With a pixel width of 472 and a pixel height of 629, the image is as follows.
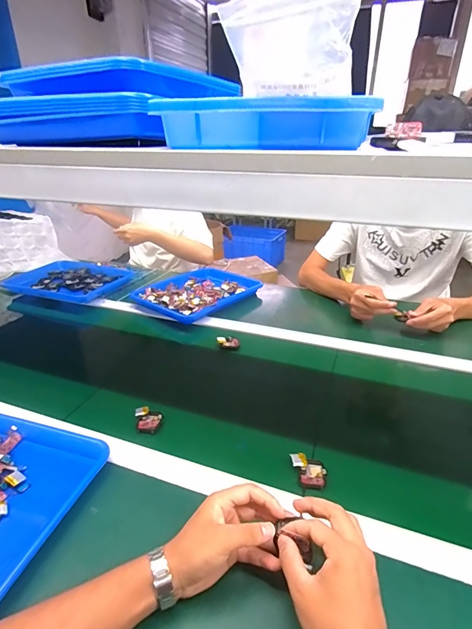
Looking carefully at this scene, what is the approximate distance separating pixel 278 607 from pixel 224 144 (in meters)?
0.470

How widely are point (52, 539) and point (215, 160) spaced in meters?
0.466

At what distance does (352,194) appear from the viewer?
0.304 m

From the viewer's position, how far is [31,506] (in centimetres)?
46.0

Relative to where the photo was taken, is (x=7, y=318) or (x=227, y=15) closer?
(x=227, y=15)

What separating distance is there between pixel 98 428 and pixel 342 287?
68.6 centimetres

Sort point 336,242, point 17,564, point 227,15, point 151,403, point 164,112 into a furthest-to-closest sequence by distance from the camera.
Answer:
1. point 336,242
2. point 151,403
3. point 17,564
4. point 164,112
5. point 227,15

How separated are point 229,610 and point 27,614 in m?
0.184

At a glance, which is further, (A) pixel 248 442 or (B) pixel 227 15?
(A) pixel 248 442

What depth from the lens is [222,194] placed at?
0.346 meters

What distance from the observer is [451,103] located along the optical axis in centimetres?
75.0

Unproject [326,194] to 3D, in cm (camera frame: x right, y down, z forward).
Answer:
(7.8, -10.4, 31.1)

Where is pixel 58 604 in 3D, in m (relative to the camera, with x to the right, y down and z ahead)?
(-0.155, 0.254, 0.317)

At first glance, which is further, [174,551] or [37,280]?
[37,280]

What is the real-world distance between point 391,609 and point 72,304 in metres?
0.960

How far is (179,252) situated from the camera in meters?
1.237

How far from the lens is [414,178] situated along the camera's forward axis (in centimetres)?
28.2

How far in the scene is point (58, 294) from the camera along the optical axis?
40.66 inches

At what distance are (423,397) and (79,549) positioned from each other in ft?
3.205

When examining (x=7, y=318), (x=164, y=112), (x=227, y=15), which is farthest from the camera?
(x=7, y=318)

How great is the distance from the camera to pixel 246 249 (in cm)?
283.5

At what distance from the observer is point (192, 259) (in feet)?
4.136

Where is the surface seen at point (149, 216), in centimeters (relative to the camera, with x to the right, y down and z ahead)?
(-31.6, -35.7, 131.6)
